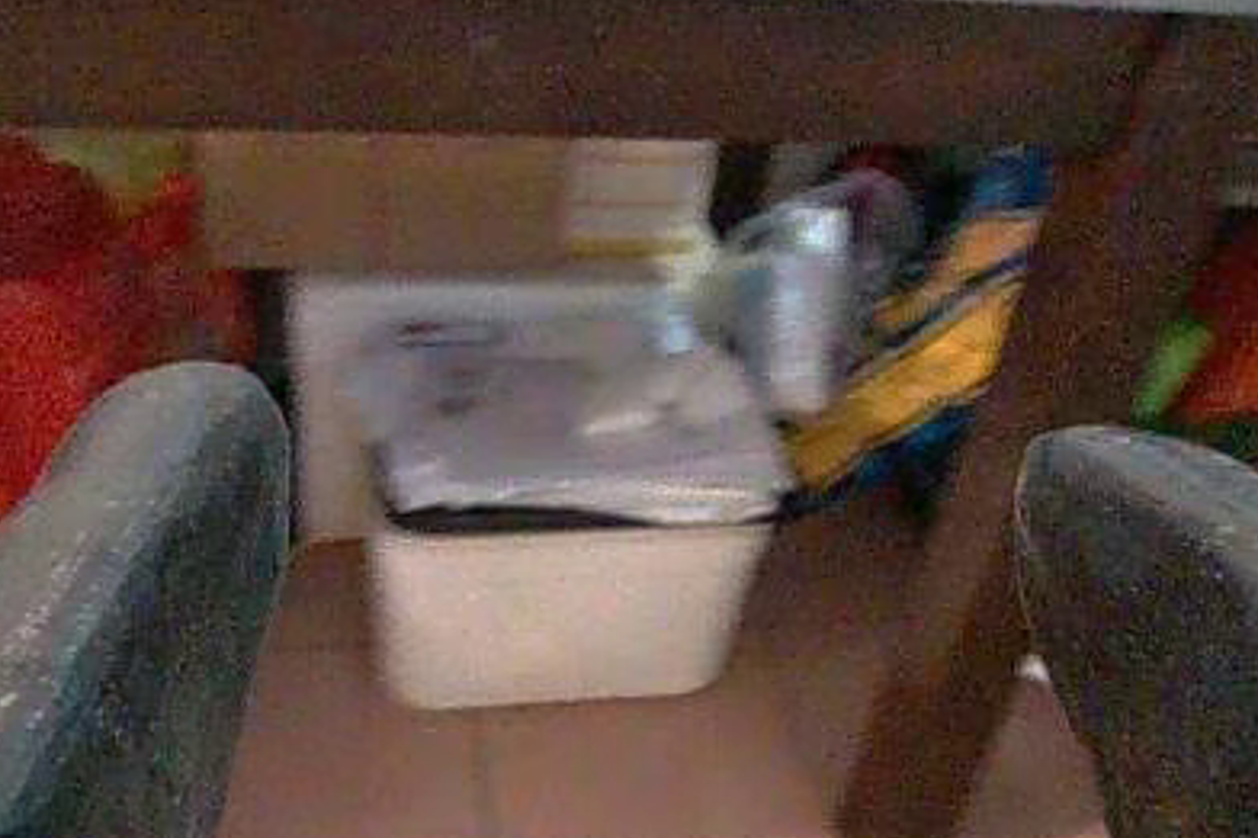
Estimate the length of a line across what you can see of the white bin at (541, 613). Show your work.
Actual span ≈ 29.1 cm
Edges: (375, 611), (735, 617)
Span in pixels = sqrt((735 - 375)^2 + (617 - 611)^2) = 360 px
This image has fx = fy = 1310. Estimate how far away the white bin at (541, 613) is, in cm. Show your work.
Distance = focal length * actual span / span in pixels = 1310 * 29.1 / 360 = 105.9 cm
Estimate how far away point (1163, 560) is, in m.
0.084
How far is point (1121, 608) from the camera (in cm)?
8.8
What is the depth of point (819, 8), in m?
0.568
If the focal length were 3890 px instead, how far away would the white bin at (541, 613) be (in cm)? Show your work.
Distance = focal length * actual span / span in pixels = 3890 * 29.1 / 360 = 314.4 cm
